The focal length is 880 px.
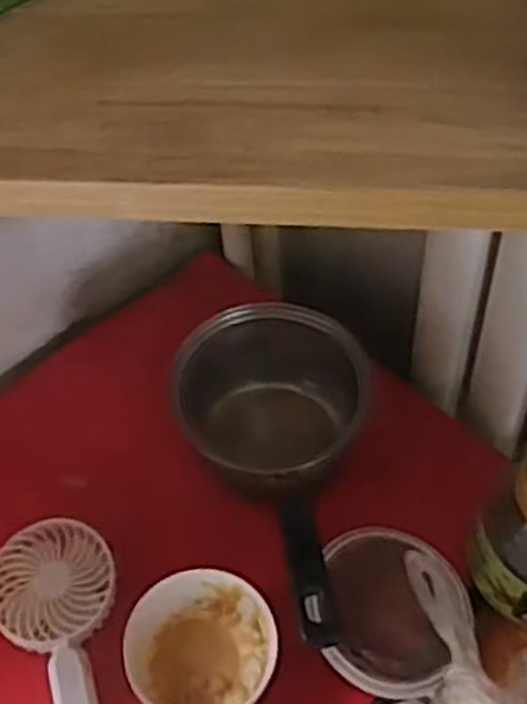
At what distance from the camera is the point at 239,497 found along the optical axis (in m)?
0.796

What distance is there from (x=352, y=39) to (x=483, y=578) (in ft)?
1.679

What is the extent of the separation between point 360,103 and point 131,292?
693 millimetres

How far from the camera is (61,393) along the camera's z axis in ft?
2.924

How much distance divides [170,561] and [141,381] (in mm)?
197

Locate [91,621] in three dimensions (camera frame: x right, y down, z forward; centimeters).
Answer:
(-13.7, 21.1, 70.5)

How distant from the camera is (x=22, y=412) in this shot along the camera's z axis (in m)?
0.882

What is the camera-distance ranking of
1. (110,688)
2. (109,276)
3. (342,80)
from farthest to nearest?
(109,276), (110,688), (342,80)

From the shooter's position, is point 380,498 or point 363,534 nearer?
point 363,534

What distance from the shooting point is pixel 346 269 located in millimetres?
1032

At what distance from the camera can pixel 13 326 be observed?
0.881 meters

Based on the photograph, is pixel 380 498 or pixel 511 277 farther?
pixel 380 498

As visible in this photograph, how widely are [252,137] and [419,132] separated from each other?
2.26 inches

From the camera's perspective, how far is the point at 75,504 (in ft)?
2.596

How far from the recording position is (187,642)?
0.702 meters

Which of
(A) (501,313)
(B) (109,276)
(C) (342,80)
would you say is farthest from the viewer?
(B) (109,276)

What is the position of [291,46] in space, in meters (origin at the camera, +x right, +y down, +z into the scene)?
(0.011, -0.119, 0.333)

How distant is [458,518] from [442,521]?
0.54 inches

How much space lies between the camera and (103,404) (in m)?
0.870

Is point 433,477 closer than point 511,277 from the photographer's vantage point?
No

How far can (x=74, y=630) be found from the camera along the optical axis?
69.8 centimetres

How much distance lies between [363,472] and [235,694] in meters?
0.246

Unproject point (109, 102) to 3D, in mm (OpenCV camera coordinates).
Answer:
(-58, -93, 319)
